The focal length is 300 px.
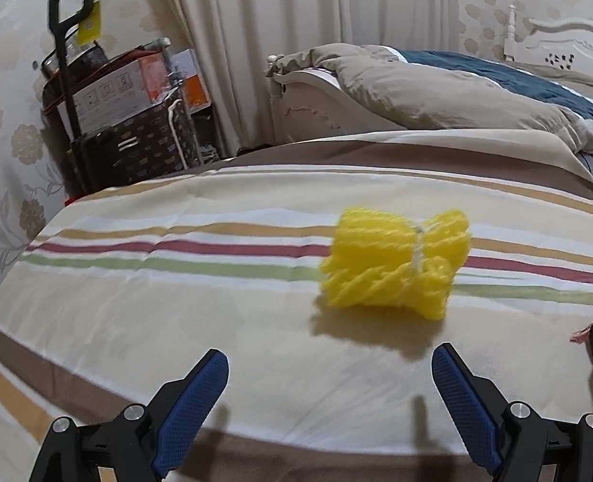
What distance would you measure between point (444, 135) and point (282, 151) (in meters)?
0.171

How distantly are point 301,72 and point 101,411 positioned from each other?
3.387 ft

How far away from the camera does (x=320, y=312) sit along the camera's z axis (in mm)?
156

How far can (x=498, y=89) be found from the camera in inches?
14.44

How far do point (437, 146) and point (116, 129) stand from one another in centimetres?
94.3

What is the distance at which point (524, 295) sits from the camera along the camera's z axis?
0.138 meters

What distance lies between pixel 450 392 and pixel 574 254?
18.4 cm

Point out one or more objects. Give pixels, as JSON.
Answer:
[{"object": "yellow foam net", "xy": [394, 262]}]

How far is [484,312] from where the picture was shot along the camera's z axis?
0.450ft

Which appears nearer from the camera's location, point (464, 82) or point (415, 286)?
point (415, 286)

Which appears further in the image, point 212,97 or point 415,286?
point 212,97

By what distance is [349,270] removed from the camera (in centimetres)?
13.5

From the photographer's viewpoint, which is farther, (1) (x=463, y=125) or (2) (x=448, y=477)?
(1) (x=463, y=125)

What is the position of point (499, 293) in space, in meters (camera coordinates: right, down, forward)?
(0.122, 0.029, 0.144)

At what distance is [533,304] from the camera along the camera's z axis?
133 millimetres

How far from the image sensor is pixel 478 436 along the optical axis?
0.058 metres

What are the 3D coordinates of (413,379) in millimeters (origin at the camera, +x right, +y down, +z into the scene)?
(54, 64, 118)

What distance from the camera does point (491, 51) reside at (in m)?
1.697
